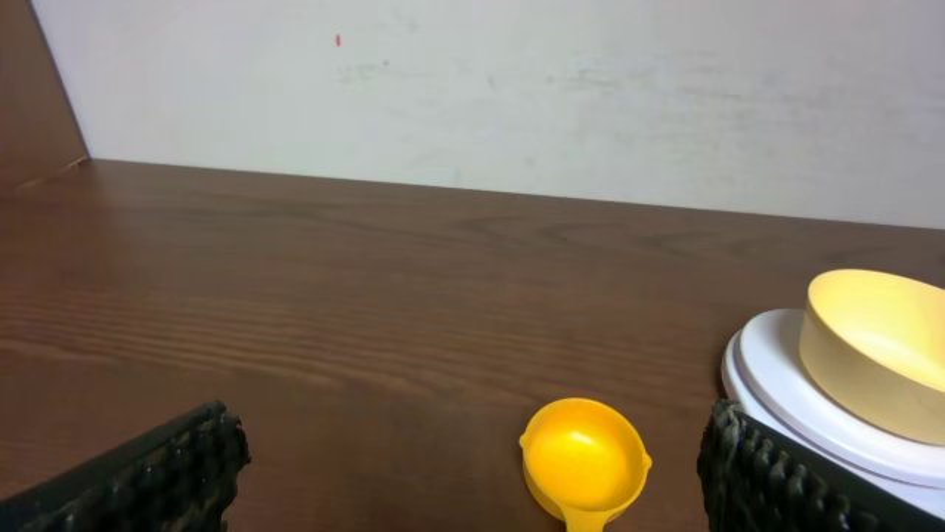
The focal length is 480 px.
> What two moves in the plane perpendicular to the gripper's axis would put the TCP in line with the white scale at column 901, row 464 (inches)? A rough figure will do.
9 inches to the right, then 5 inches down
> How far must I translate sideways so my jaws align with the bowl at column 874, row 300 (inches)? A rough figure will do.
10 inches to the right
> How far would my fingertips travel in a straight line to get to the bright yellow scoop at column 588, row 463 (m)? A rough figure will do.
0.20 meters
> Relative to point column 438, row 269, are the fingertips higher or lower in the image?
lower
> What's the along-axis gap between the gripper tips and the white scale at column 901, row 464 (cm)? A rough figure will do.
11 centimeters
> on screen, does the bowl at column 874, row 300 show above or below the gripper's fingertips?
above
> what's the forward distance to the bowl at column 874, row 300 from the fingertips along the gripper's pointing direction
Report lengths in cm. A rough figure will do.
20 centimeters
